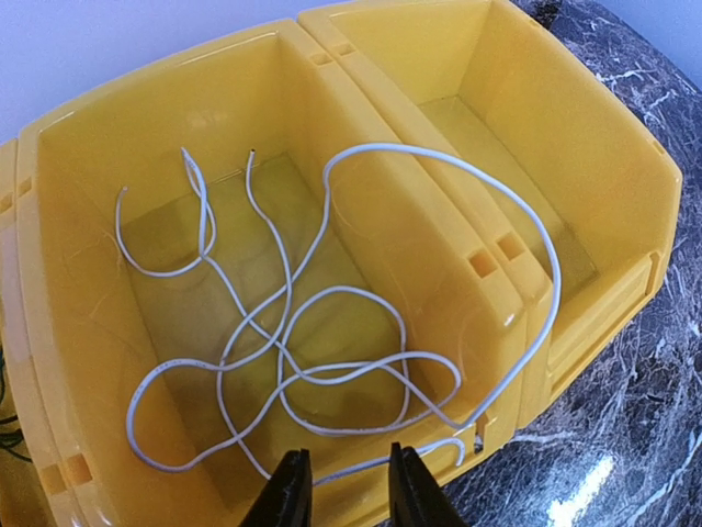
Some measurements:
which nearer pixel (582, 385) or pixel (502, 92): Pixel (582, 385)
pixel (509, 470) depth estimate: 6 inches
camera distance pixel (359, 377) minus pixel (83, 312): 2 inches
3D distance between pixel (315, 344) and pixel (582, 385): 5 inches
pixel (113, 14) depth from viewpoint: 8 inches
